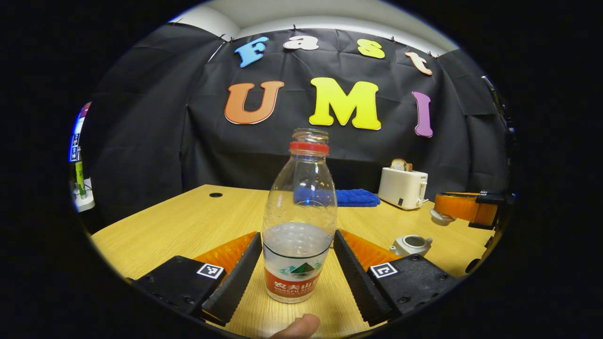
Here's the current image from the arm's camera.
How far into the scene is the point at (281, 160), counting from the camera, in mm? 632mm
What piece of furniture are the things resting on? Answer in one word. Table
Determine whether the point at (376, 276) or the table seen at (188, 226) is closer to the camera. the point at (376, 276)
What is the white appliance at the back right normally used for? Toasting bread
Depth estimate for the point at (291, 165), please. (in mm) 108mm
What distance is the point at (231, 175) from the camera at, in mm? 643mm
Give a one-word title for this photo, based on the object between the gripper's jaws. Bottle
